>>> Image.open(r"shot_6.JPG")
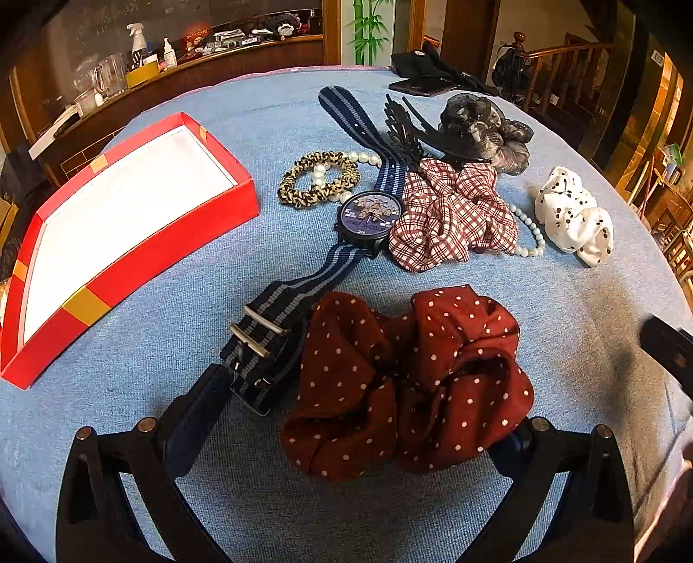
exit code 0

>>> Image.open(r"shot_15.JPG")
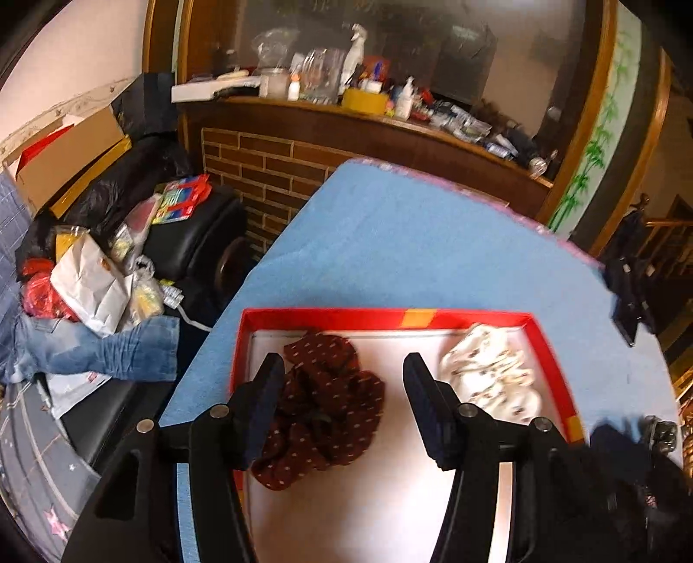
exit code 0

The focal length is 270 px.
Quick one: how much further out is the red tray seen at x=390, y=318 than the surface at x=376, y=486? 64mm
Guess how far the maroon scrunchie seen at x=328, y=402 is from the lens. 128mm
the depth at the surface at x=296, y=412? 125mm
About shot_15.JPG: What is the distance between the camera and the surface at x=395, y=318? 190mm
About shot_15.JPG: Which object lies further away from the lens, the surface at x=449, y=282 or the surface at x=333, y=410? the surface at x=449, y=282
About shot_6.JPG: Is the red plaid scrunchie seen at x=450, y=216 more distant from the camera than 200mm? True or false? false
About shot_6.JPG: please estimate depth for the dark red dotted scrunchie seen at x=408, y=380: 84mm
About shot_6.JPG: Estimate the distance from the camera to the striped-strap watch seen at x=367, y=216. 149mm
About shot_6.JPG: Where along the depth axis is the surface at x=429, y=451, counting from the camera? 69mm
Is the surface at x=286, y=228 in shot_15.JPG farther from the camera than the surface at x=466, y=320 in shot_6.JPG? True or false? true
